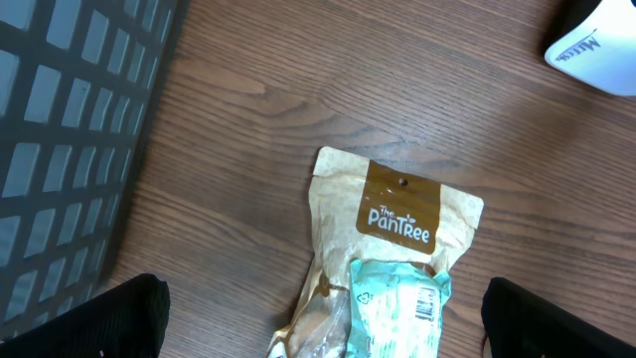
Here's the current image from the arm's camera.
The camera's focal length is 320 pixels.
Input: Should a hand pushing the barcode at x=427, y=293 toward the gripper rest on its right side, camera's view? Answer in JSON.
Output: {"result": "yes"}
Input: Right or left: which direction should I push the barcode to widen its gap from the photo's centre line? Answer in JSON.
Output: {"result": "right"}
